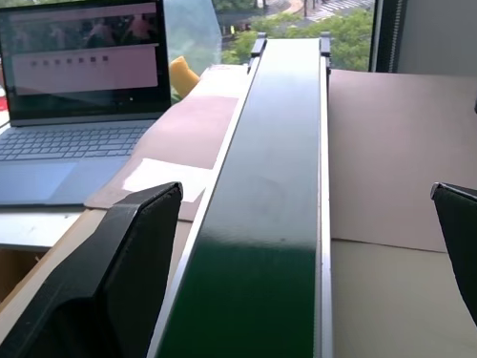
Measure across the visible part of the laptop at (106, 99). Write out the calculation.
Actual size ≈ 30.3 cm
Opposite edges: (7, 103), (169, 98)
Size in the image = √((169 − 7)² + (103 − 98)²) = 162 px
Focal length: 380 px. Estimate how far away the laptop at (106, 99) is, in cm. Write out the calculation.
Distance from the camera = focal length × actual size ÷ size in the image = 380 × 30.3 ÷ 162 = 71.1 cm
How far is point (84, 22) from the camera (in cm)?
64.4
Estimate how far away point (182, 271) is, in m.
0.20
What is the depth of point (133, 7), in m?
0.64
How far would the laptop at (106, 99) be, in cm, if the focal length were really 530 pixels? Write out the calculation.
Distance from the camera = focal length × actual size ÷ size in the image = 530 × 30.3 ÷ 162 = 99.1 cm
